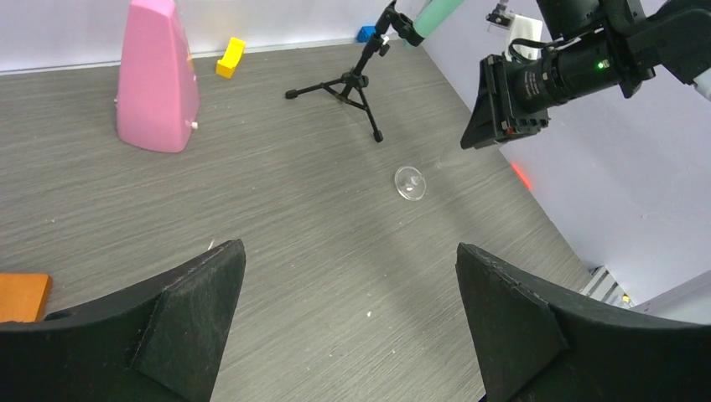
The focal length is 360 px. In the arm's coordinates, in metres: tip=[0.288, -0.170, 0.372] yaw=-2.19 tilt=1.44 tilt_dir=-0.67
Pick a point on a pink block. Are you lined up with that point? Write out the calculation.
Pink block: at (156, 98)
Going straight down, the gripper lands at: (238, 365)
Offset right in the picture ~ -0.159 m
Offset up in the picture ~ 0.285 m
Picture right, in the arm's axes = (cos(yaw), sin(yaw)) = (cos(-2.19), sin(-2.19)) = (-0.580, -0.814)
Picture up, in the arm's axes = (-sin(yaw), cos(yaw)) = (0.814, -0.580)
Move = offset right * picture right + offset up * picture up = -0.159 * (-0.580, -0.814) + 0.285 * (0.814, -0.580) = (0.324, -0.036) m
New position = tip + move = (0.288, -0.170) + (0.324, -0.036) = (0.612, -0.206) m
Length of the move = sqrt(0.324**2 + (-0.036)**2) = 0.326 m
Lined up (within 0.02 m)? 0.326 >= 0.02, so no
